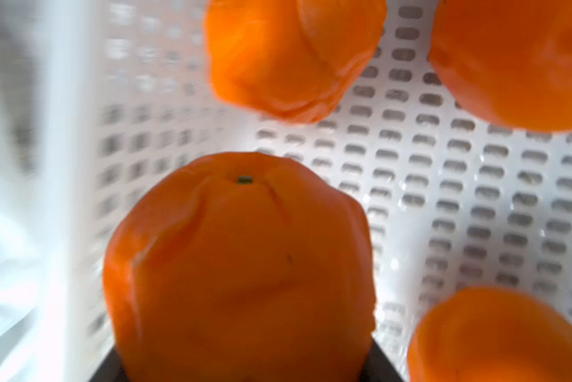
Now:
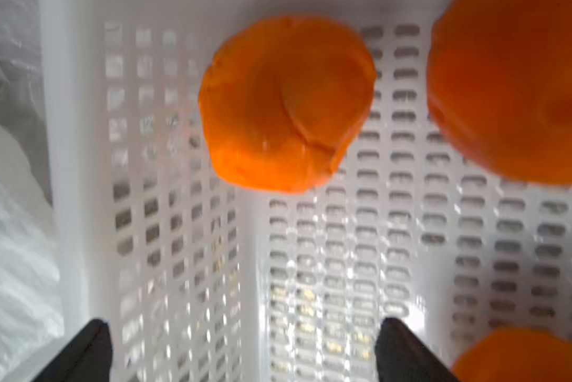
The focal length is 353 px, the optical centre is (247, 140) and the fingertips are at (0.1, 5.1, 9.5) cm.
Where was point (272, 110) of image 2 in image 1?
[285, 19]
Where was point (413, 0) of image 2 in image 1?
out of view
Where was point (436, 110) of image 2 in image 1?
[439, 51]
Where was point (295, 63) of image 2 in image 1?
out of view
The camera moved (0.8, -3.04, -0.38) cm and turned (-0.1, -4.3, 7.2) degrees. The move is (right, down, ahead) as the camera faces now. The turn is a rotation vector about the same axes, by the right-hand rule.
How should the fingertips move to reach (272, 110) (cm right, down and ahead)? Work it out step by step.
Same point in image 1: (285, 19)
Lens distortion: small
Without the rotation = (285, 19) rotated by (0.1, 4.3, -7.2) degrees = (296, 12)
Disparity in y = 12 - 110 = -98 px
Pixels from centre = 12 - 140 = -128 px
Depth = (focal length × move down - pixels from centre × move ahead) / disparity = (353 × (-3.04) - (-128) × (-0.38)) / (-98) = (-1073.12 - 48.64) / (-98) = -1121.76 / (-98) = 11.4 cm
Right of the camera = (x - centre x) × depth / focal length = (272 - 247) × 11.4 / 353 = 0.8 cm
Down from the camera = (y - centre y) × depth / focal length = (110 - 140) × 11.4 / 353 = -1.0 cm
Offset = (right, down, depth) - fingertips = (0.8, -1.0, 11.4) - (0.1, 5.1, 9.5) = (0.7, -6.1, 1.9) cm
Between the fingers? no
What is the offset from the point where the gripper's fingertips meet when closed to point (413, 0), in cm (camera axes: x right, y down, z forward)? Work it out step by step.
Same point in image 1: out of view, so can't triangulate
Depth ≈ 16.2 cm
Right of the camera ≈ 7.6 cm
Down from the camera ≈ -6.0 cm
Offset = (right, down, depth) - fingertips = (7.6, -6.0, 16.2) - (0.1, 5.1, 9.5) = (7.5, -11.1, 6.7) cm
Between the fingers? no
